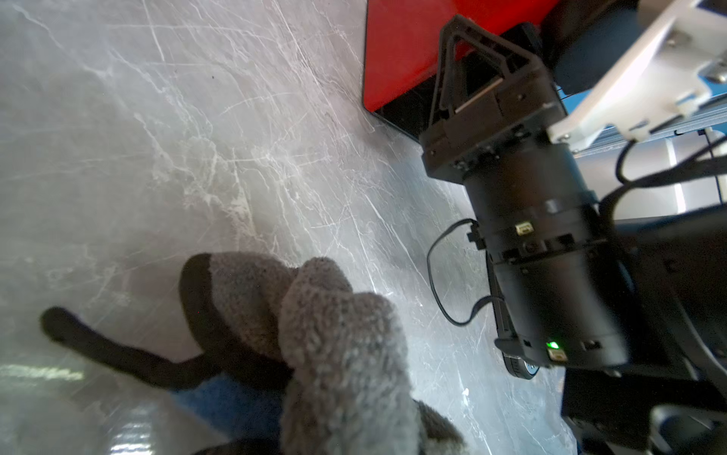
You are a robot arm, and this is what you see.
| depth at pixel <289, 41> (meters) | 0.206 |
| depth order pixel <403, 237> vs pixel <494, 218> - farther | pixel <403, 237> |
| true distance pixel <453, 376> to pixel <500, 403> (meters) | 0.126 |
